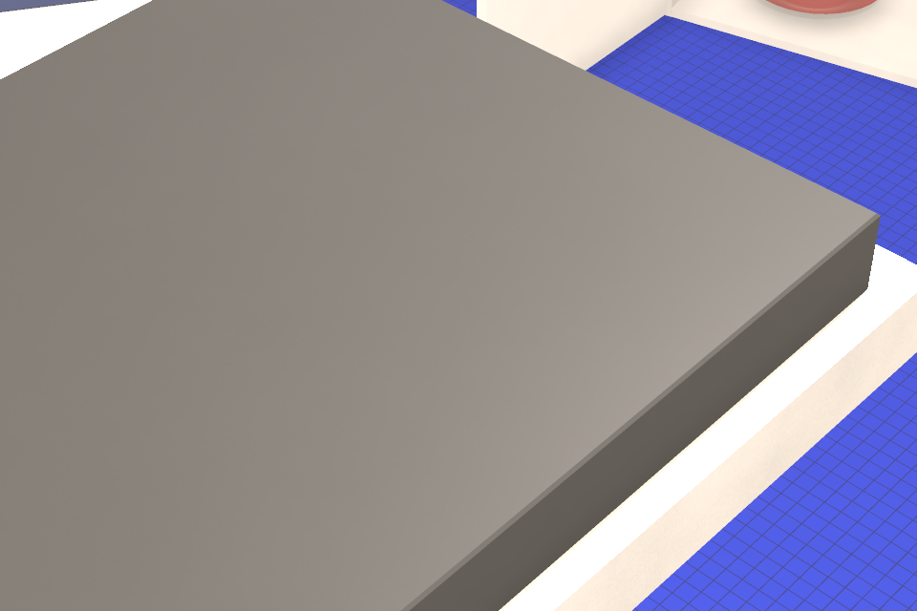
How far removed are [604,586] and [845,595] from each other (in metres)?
1.204

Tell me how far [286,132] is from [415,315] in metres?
0.081

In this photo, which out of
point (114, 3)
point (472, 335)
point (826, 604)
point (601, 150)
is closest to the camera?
point (472, 335)

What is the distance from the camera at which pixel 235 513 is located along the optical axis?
38.8 centimetres

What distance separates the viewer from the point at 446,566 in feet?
1.236

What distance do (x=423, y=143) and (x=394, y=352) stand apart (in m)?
0.081

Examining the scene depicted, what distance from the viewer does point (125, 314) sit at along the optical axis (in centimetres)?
43.6

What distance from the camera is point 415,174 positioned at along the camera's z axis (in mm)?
475

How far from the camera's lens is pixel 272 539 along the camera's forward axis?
1.256 feet

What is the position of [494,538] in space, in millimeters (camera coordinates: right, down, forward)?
(7, 48, 383)

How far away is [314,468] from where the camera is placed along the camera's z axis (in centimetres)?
39.8

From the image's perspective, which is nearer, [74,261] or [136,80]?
[74,261]

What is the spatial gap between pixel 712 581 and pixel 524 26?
707mm

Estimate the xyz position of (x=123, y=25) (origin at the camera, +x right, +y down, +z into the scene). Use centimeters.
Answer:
(-9.5, -8.0, 52.9)

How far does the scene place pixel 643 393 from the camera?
0.414 metres

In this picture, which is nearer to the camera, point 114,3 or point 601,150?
point 601,150

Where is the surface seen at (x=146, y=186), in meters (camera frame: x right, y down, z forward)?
(-0.079, -0.030, 0.473)

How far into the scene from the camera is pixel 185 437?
0.405 metres

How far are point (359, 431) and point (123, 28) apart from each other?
0.178 m

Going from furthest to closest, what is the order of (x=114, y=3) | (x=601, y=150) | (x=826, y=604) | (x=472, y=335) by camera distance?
(x=826, y=604), (x=114, y=3), (x=601, y=150), (x=472, y=335)

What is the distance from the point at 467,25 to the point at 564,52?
5.231 ft

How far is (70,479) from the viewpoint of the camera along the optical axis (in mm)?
396
